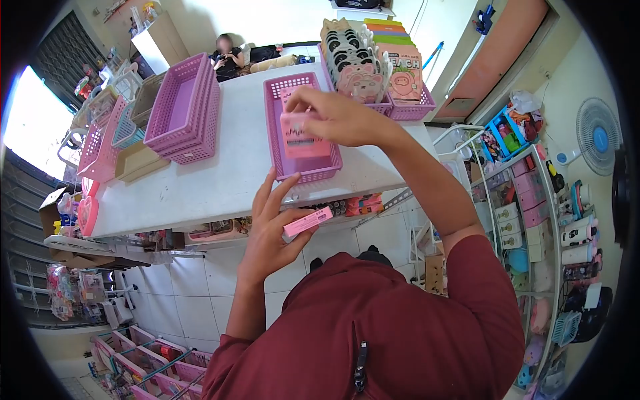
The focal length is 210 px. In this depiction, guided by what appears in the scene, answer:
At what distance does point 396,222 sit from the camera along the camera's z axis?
4.684 ft

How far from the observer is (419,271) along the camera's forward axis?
1249mm

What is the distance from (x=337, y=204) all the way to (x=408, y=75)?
1.739 feet

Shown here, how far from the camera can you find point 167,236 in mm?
723

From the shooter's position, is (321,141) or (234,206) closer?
(321,141)

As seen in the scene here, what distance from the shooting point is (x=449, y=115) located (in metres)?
1.508

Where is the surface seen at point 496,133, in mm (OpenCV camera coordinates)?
(1765, -608, 1348)

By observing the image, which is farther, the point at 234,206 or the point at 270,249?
the point at 234,206

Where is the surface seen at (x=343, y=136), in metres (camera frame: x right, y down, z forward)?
(0.036, -0.076, 0.256)

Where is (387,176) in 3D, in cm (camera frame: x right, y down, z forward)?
(14.9, -3.9, 40.5)

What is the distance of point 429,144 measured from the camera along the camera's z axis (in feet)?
1.474

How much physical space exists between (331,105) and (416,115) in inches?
11.54

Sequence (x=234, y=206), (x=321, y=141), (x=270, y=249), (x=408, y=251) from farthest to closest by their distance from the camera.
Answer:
1. (x=408, y=251)
2. (x=234, y=206)
3. (x=321, y=141)
4. (x=270, y=249)

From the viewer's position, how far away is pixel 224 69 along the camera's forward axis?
174.2cm

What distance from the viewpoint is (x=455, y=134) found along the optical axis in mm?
1667

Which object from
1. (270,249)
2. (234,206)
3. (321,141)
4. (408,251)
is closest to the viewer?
(270,249)

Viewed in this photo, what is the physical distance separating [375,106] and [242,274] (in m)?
0.415

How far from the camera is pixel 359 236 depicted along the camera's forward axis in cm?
148.9

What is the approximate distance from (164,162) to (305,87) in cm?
41.2

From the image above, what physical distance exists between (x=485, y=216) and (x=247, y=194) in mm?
1494

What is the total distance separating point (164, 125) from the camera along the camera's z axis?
1.149ft

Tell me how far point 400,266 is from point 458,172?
778 millimetres
